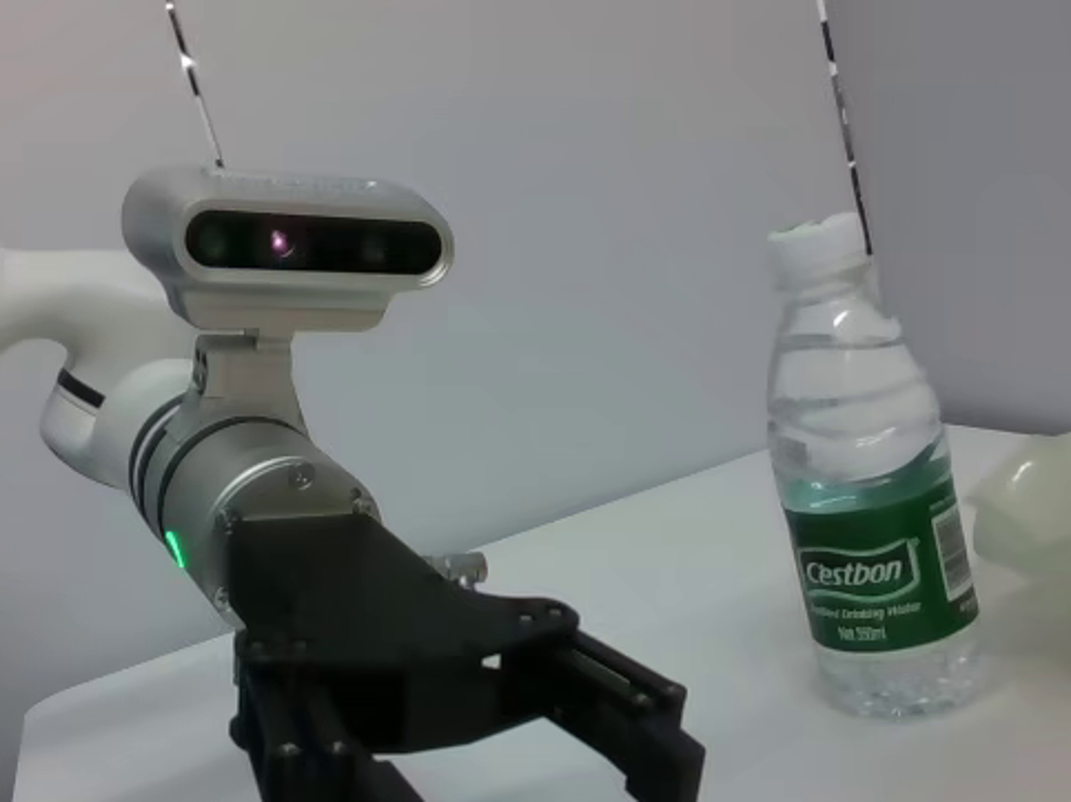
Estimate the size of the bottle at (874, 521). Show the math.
True size ≈ 17.7 cm
Endpoints: (809, 226), (917, 714)
Size in pixels = √((917 - 809)² + (714 - 226)²) = 500 px
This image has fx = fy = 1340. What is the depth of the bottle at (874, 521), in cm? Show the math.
Distance = focal length · true size / size in pixels = 1340 · 17.7 / 500 = 47.4 cm
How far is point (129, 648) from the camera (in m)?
0.858
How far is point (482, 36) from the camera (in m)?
0.844
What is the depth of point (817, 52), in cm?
89.4
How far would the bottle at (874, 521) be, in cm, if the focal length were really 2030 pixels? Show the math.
Distance = focal length · true size / size in pixels = 2030 · 17.7 / 500 = 71.9 cm
